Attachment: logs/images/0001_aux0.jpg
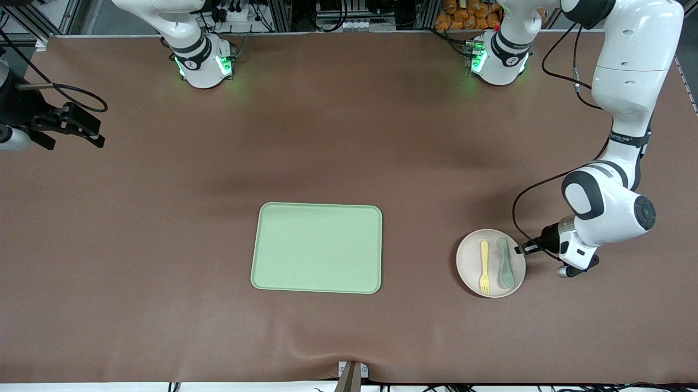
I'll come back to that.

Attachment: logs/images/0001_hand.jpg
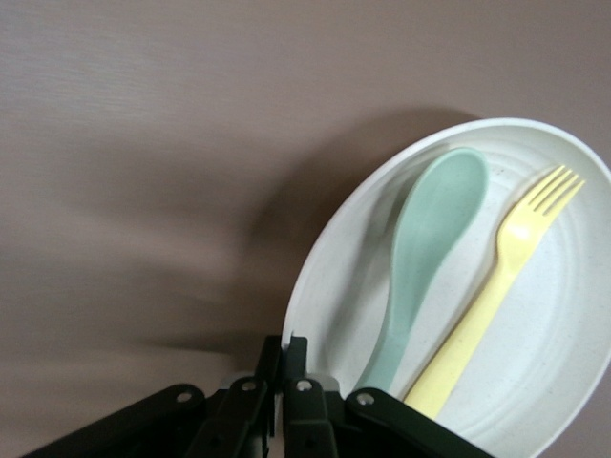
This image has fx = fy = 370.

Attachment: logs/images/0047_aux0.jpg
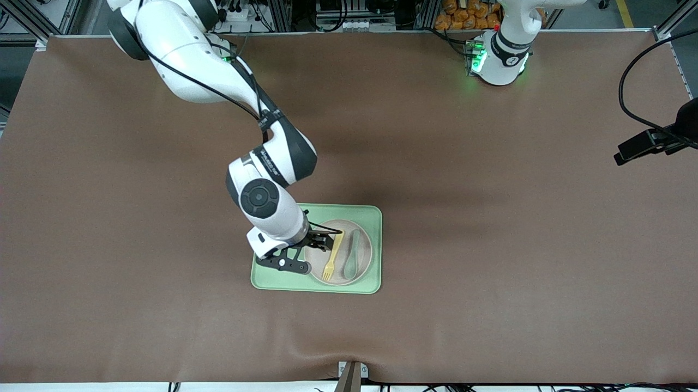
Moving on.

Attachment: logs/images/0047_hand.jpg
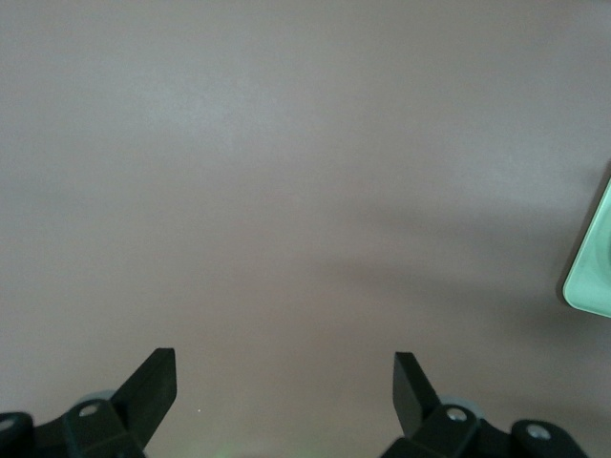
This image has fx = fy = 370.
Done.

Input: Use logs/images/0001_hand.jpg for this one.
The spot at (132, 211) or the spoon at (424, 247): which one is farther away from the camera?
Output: Measured from the camera, the farther of the spot at (132, 211) and the spoon at (424, 247) is the spoon at (424, 247).
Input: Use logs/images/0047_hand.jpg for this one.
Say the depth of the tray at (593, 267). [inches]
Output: The estimated depth of the tray at (593, 267) from the camera is 23.8 inches.
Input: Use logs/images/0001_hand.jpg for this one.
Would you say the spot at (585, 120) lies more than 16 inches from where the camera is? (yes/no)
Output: No.
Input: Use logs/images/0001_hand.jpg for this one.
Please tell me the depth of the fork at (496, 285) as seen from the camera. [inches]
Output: The distance from the camera to the fork at (496, 285) comes out to 7.9 inches.
